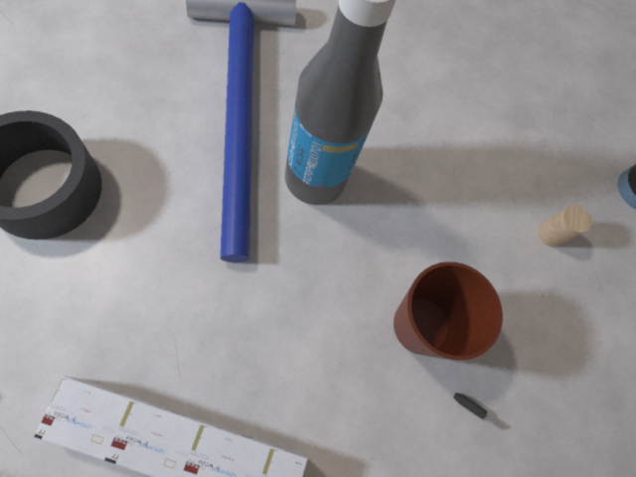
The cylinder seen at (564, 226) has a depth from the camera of 0.443 m.
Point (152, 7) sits 0.508 m from the camera.
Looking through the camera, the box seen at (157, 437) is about 0.345 m away.
